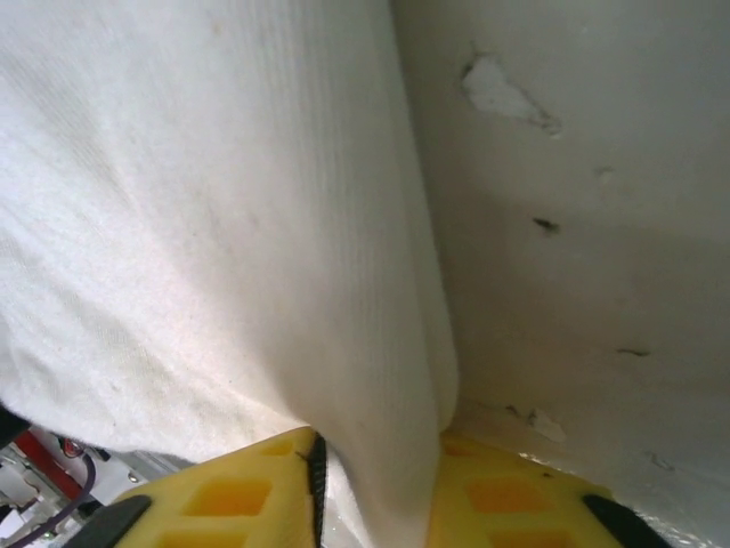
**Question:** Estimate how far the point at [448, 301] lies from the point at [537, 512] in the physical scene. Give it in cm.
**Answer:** 3.1 centimetres

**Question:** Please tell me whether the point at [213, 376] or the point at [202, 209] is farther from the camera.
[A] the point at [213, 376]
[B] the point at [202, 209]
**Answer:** [A] the point at [213, 376]

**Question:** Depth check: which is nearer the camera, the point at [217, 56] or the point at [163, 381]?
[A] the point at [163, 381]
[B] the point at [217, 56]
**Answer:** [B] the point at [217, 56]

